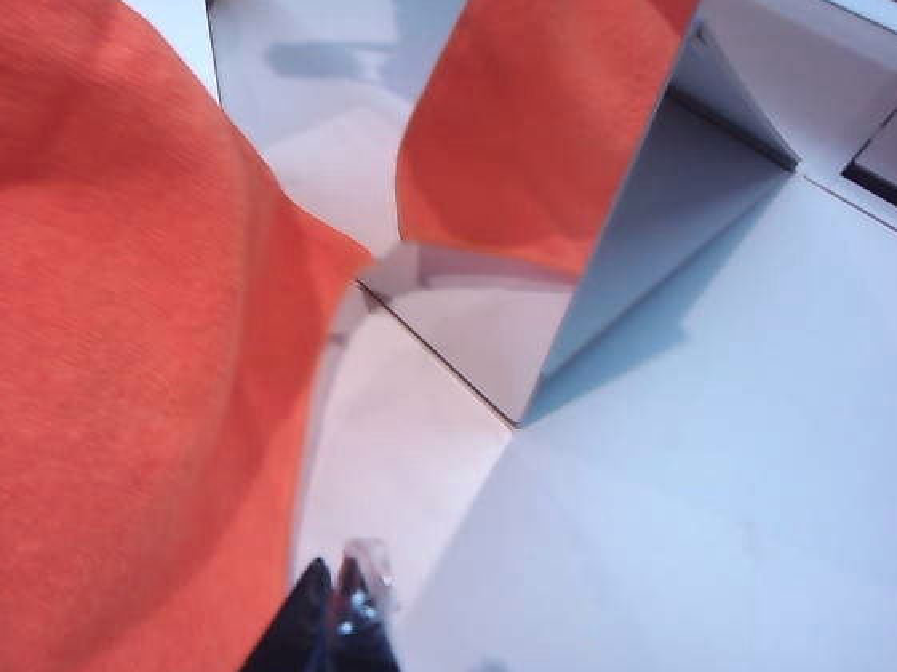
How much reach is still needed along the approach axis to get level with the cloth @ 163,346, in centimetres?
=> approximately 12.7 centimetres
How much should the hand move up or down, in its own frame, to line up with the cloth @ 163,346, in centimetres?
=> down by 5.7 centimetres
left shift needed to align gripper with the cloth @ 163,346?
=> yes
